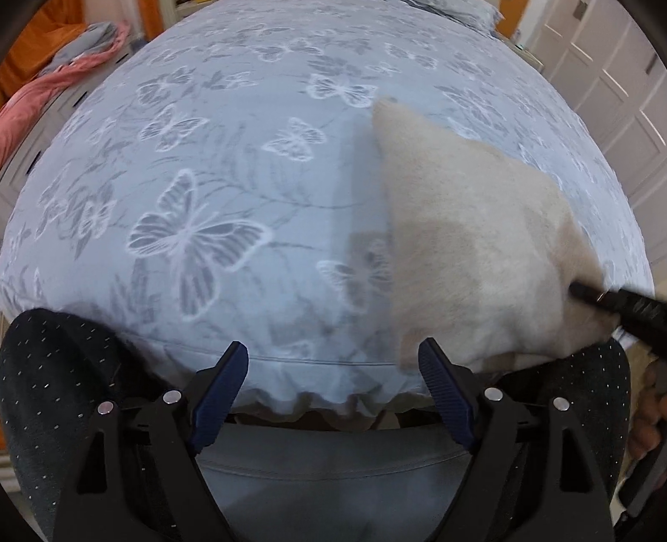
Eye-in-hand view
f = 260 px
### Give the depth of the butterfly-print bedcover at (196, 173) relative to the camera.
10.2 in

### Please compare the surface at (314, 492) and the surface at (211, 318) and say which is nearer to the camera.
the surface at (314, 492)

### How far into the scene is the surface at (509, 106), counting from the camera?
16.9 in

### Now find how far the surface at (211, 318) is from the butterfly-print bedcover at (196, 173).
6.7 in

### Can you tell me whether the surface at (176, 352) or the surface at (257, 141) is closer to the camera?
the surface at (176, 352)

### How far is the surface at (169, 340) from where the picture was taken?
8.1 in

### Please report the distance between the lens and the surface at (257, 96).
12.7 in

